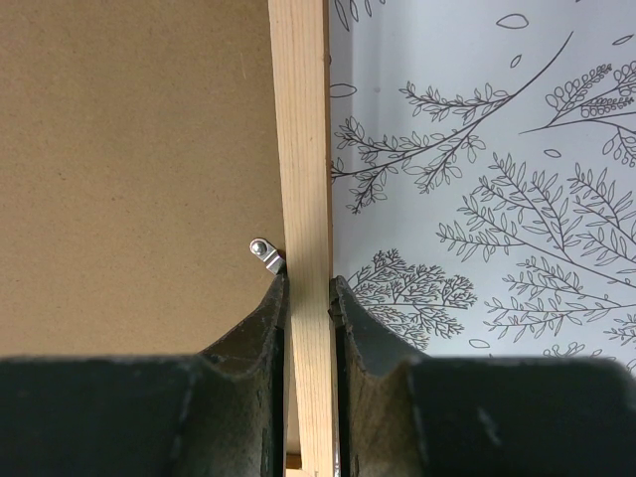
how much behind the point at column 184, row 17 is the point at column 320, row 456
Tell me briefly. 59 mm.
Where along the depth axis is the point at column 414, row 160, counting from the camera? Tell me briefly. About 138 mm from the camera.
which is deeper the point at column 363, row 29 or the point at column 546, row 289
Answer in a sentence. That's the point at column 546, row 289.
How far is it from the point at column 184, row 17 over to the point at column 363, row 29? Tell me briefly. Best guess: 56 mm.
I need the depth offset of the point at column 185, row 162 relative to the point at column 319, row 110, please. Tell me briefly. 21 mm farther.
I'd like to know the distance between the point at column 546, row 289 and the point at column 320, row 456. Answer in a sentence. The distance is about 123 mm.
